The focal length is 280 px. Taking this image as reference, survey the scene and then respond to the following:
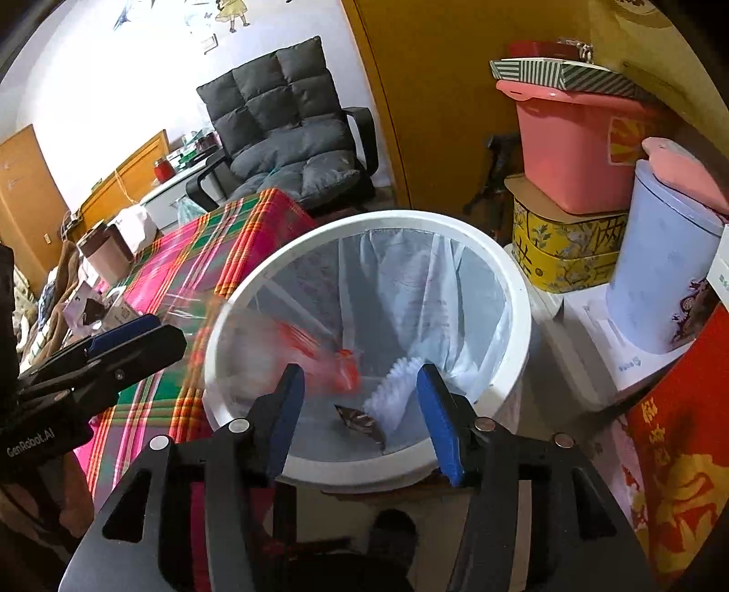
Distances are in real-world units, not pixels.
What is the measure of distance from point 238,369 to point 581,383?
473 millimetres

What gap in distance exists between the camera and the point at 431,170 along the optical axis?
1.642 feet

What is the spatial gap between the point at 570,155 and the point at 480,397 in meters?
0.391

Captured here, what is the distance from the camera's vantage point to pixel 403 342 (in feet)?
1.065

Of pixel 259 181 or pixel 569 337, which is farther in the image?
pixel 259 181

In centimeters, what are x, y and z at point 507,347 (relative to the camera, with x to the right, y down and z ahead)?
(8.0, 2.4, 13.3)

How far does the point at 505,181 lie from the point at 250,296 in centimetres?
49.0

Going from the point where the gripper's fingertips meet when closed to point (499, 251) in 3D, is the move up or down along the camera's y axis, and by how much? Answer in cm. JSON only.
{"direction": "up", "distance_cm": 7.3}

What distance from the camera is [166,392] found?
189 mm

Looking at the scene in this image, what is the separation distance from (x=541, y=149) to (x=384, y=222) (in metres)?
0.330

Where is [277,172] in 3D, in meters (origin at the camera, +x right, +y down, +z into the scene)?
(-0.218, -0.356, 0.692)

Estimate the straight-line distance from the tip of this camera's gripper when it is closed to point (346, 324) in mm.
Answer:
207

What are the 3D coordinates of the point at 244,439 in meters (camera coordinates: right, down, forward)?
(-0.032, 0.039, 0.069)

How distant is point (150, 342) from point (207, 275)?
0.740 ft

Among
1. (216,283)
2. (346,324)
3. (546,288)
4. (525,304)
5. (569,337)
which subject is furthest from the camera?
(546,288)

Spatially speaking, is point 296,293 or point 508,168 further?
point 508,168

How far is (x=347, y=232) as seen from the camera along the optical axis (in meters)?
0.279

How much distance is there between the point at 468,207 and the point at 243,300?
20.02 inches

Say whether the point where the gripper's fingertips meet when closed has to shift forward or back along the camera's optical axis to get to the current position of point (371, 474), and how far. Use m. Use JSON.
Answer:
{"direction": "back", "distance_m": 0.020}

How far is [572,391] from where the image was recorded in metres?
0.338

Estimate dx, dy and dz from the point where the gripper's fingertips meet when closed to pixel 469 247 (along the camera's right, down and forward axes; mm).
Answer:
(91, -81, 84)

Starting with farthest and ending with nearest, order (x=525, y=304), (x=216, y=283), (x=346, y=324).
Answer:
(x=346, y=324), (x=216, y=283), (x=525, y=304)

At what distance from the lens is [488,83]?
351 millimetres

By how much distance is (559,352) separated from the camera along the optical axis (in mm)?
380

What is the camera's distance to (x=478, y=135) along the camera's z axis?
1.423 feet

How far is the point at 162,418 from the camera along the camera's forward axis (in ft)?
0.559

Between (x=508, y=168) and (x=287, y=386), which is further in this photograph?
(x=508, y=168)
